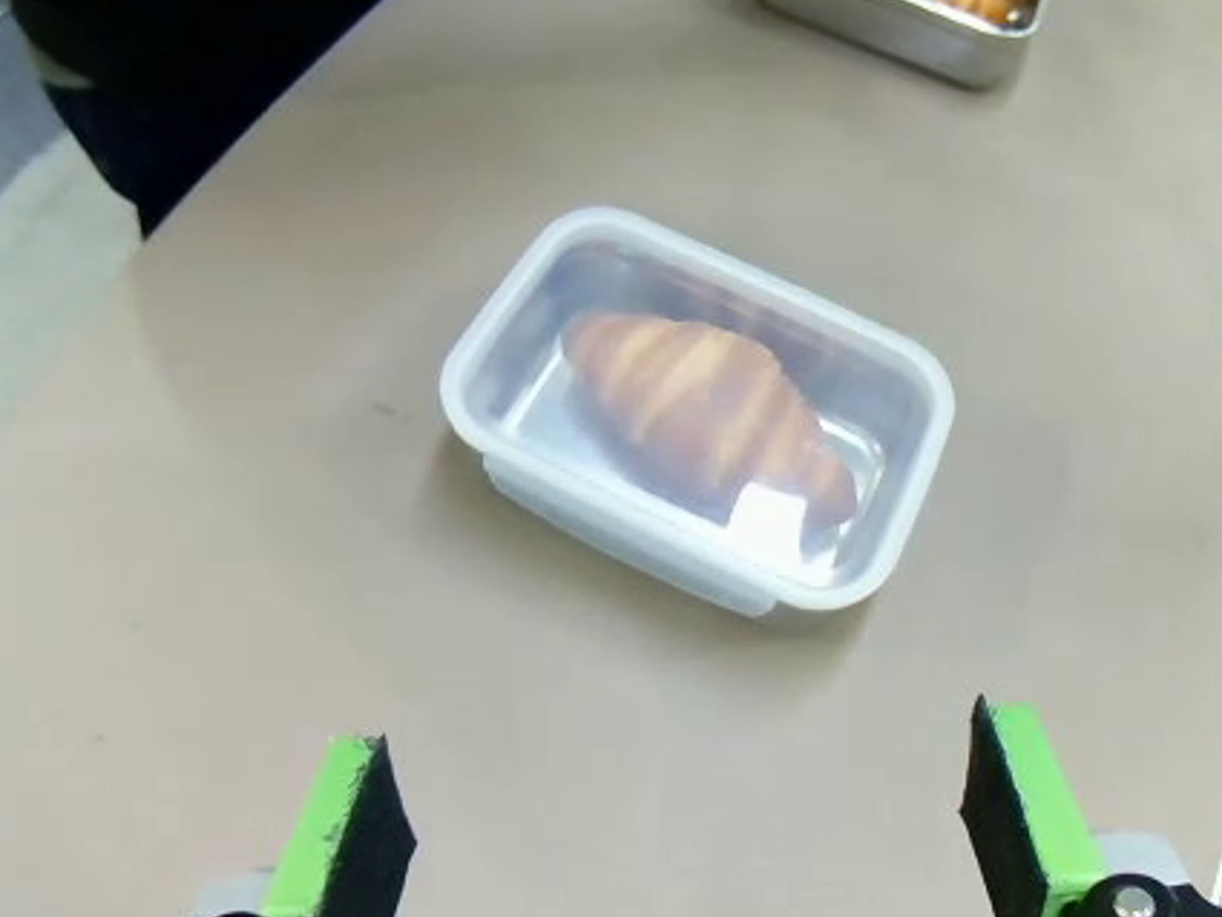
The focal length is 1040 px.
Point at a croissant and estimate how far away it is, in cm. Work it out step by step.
Position in the image: (703, 409)
Opposite edges: (638, 469), (782, 370)
Apparent size = sqrt((782 - 638)^2 + (469 - 370)^2) = 175 px
Real size: about 8.3 cm
Distance = focal length * real size / apparent size = 1040 * 8.3 / 175 = 49.3 cm
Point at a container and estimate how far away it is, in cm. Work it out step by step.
Position in the image: (754, 498)
Opposite edges: (477, 315), (912, 518)
Apparent size = sqrt((912 - 477)^2 + (518 - 315)^2) = 480 px
Real size: about 20.5 cm
Distance = focal length * real size / apparent size = 1040 * 20.5 / 480 = 44.4 cm
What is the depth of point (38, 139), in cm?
166.6
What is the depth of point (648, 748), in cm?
40.7
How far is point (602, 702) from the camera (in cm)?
41.3
